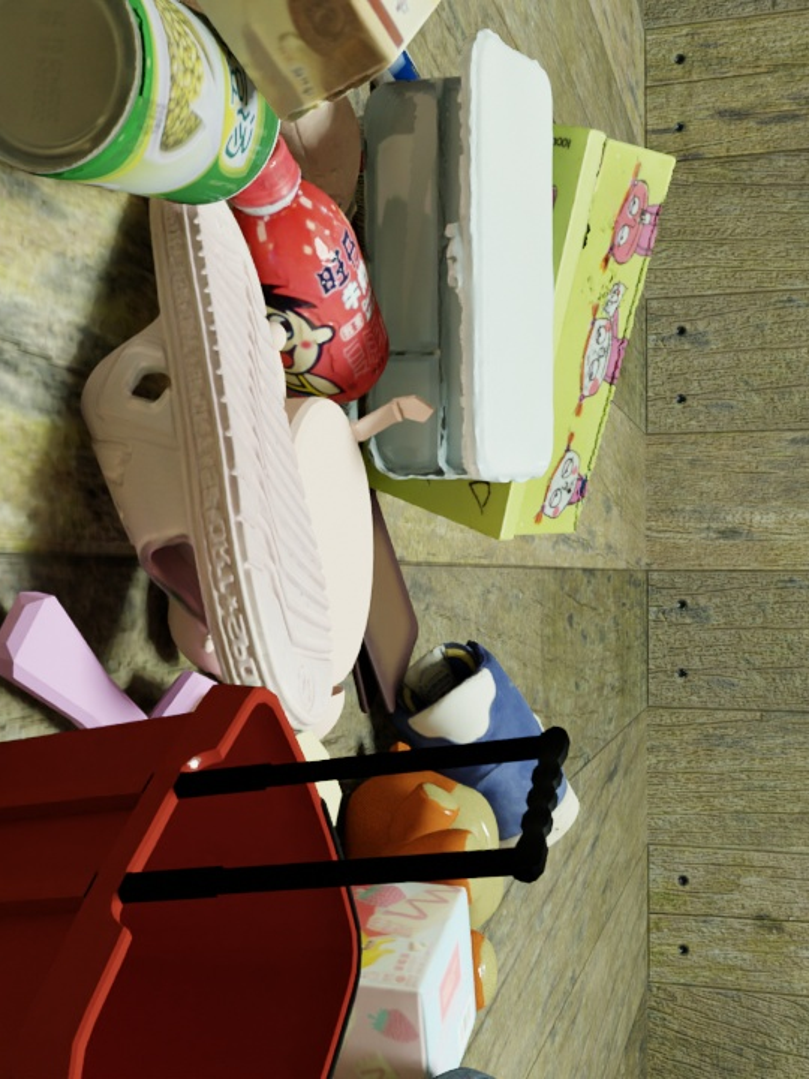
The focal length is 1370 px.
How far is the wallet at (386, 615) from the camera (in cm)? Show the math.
Edges: (380, 506), (363, 711)
Actual size parallel to the image plane ~ 12.4 cm
Apparent size = sqrt((380 - 363)**2 + (711 - 506)**2) = 206 px
Depth = focal length * actual size / apparent size = 1370 * 12.4 / 206 = 82.5 cm
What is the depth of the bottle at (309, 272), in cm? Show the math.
Edges: (278, 141), (357, 399)
Actual size parallel to the image plane ~ 12.3 cm
Apparent size = sqrt((357 - 278)**2 + (399 - 141)**2) = 270 px
Depth = focal length * actual size / apparent size = 1370 * 12.3 / 270 = 62.4 cm
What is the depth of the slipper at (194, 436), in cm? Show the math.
Edges: (191, 205), (295, 730)
Actual size parallel to the image plane ~ 20.2 cm
Apparent size = sqrt((295 - 191)**2 + (730 - 205)**2) = 535 px
Depth = focal length * actual size / apparent size = 1370 * 20.2 / 535 = 51.7 cm
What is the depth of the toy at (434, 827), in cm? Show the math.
Edges: (348, 798), (498, 974)
Actual size parallel to the image plane ~ 12.9 cm
Apparent size = sqrt((498 - 348)**2 + (974 - 798)**2) = 231 px
Depth = focal length * actual size / apparent size = 1370 * 12.9 / 231 = 76.5 cm
